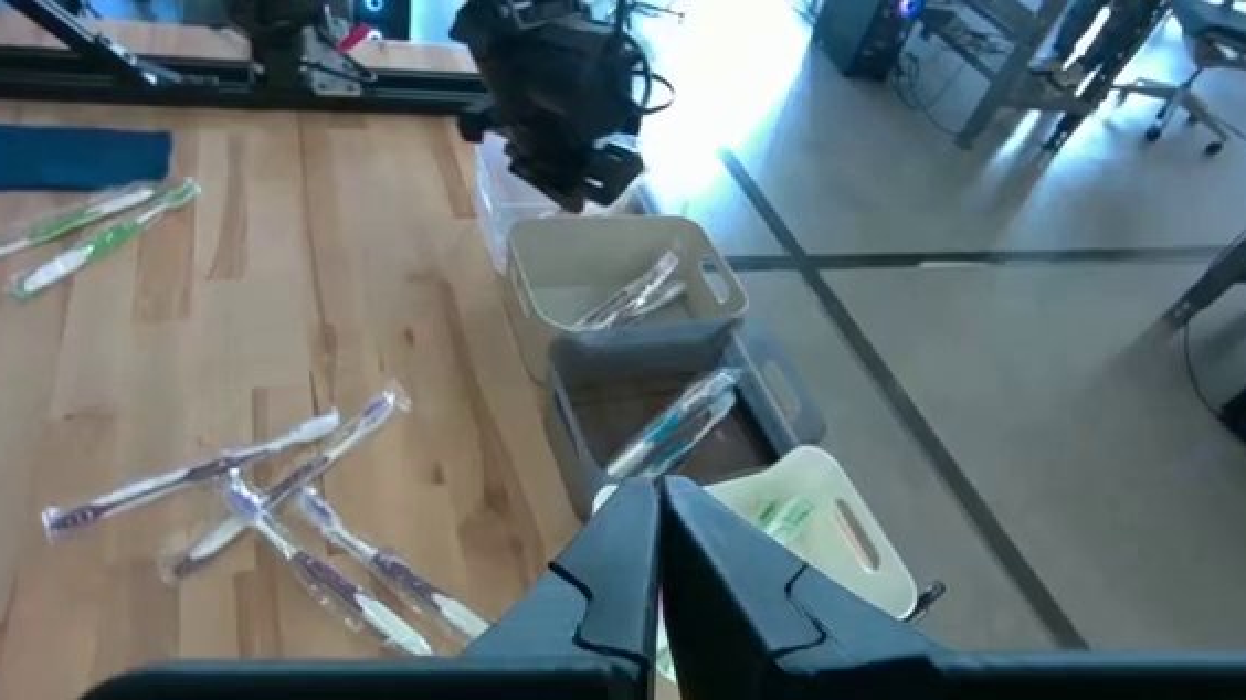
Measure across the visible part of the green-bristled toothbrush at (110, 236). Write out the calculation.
Physical span ≈ 18.4 cm
Edge pixels: (9, 293), (196, 189)
Span in the image = √((196 − 9)² + (293 − 189)²) = 214 px
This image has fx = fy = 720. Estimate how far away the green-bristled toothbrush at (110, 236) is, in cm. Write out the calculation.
Distance from the camera = focal length × physical span ÷ span in the image = 720 × 18.4 ÷ 214 = 61.9 cm
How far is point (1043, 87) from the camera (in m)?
3.216
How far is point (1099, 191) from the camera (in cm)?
319.9
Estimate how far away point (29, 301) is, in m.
0.560
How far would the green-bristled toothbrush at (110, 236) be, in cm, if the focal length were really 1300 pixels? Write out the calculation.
Distance from the camera = focal length × physical span ÷ span in the image = 1300 × 18.4 ÷ 214 = 111.8 cm
